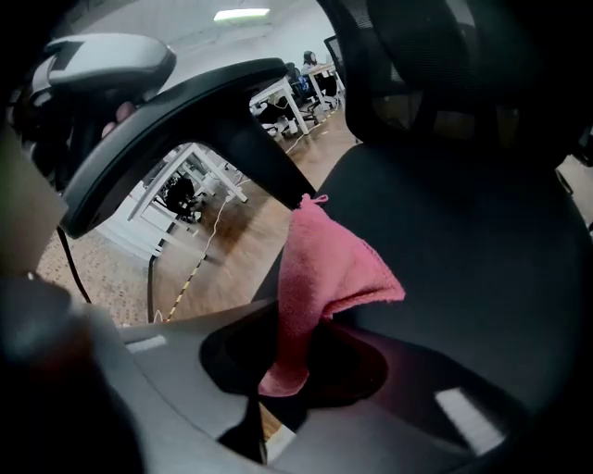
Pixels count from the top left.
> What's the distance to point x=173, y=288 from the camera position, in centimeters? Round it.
128
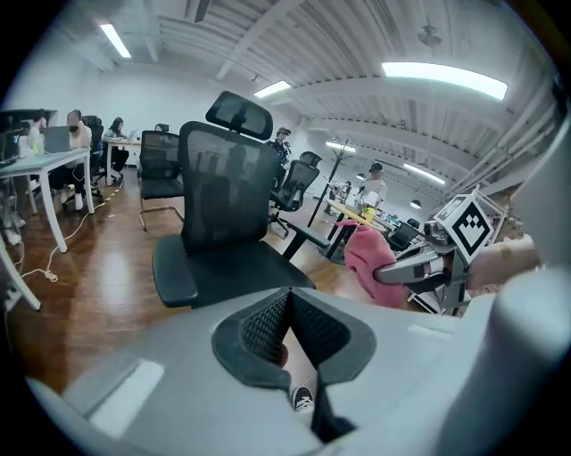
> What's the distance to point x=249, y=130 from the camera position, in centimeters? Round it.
57
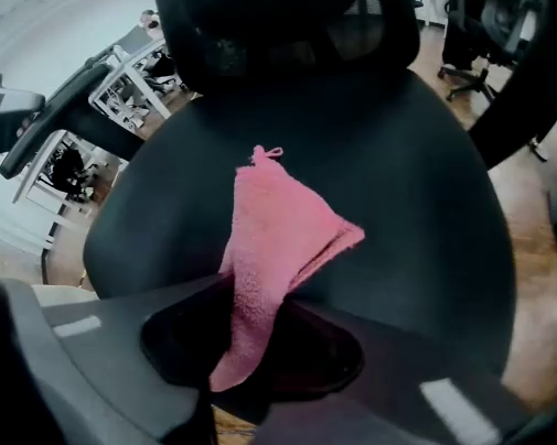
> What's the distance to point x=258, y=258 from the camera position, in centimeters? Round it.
10
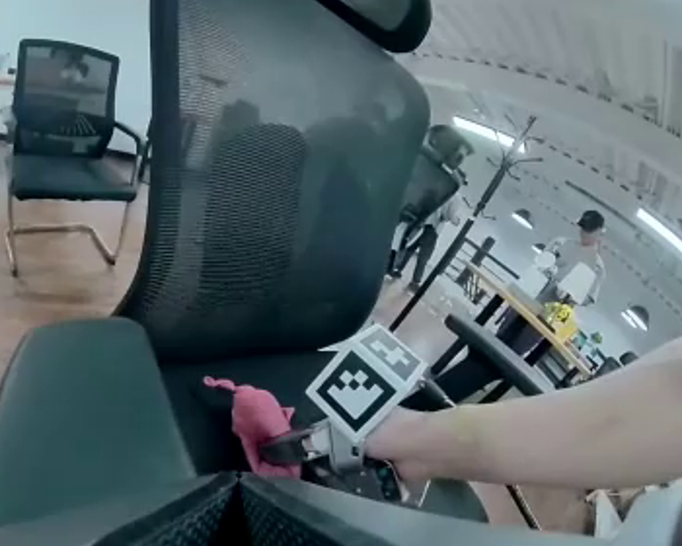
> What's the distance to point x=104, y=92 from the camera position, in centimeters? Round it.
98
